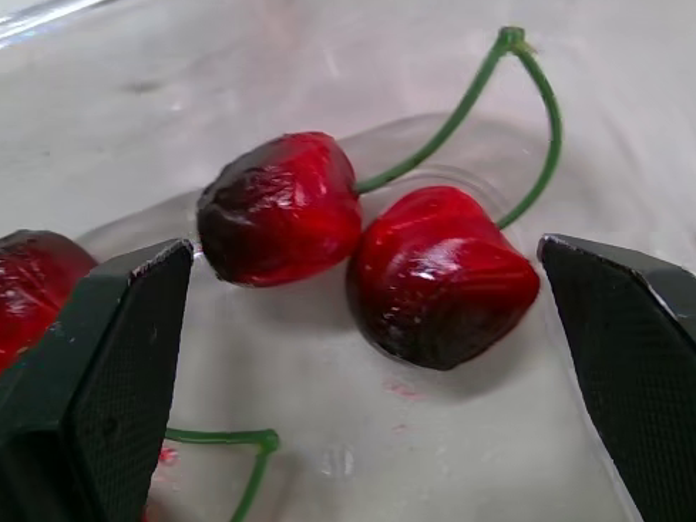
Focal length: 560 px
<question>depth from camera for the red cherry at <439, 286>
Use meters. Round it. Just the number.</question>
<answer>0.09</answer>
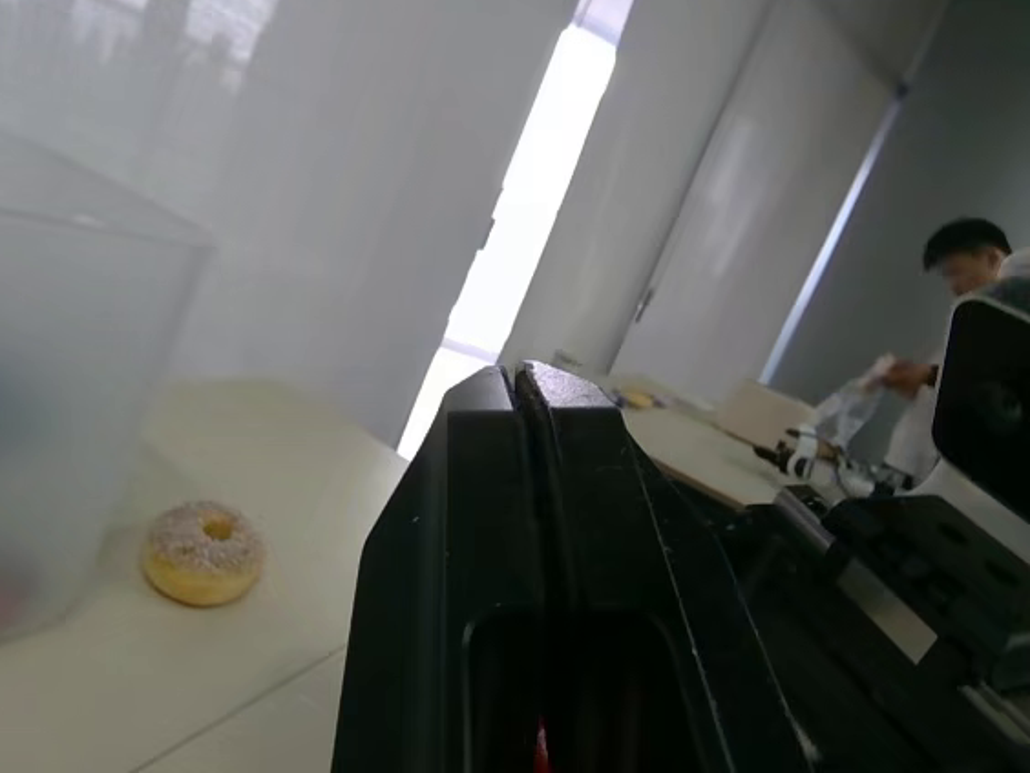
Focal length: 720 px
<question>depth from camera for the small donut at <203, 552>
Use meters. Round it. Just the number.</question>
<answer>0.45</answer>
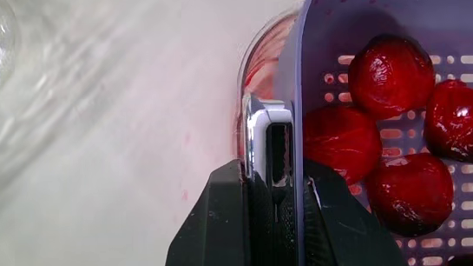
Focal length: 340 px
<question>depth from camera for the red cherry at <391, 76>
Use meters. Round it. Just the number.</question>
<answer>0.13</answer>
